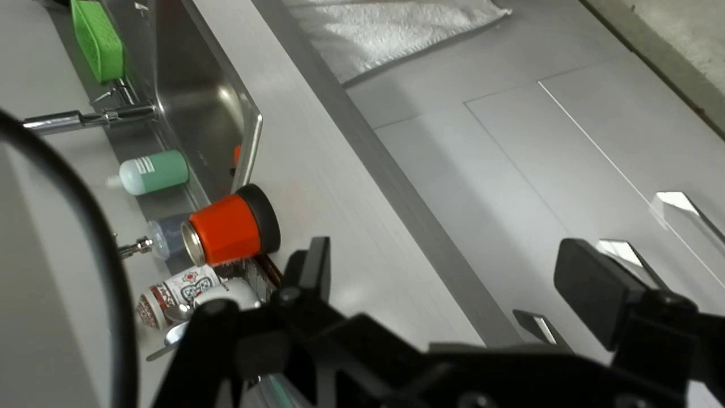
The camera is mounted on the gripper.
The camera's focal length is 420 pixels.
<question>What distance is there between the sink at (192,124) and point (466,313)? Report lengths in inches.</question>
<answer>Around 32.2in, point to point.</answer>
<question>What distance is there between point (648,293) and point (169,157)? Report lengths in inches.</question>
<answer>Around 40.4in, point to point.</answer>
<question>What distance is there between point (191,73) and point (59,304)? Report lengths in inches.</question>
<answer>Around 21.7in, point to point.</answer>
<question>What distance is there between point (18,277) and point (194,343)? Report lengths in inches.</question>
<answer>Around 38.5in, point to point.</answer>
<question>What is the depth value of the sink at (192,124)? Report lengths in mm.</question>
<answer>Roughly 964mm.</answer>
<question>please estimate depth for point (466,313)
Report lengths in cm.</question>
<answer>Depth: 36.9cm.</answer>
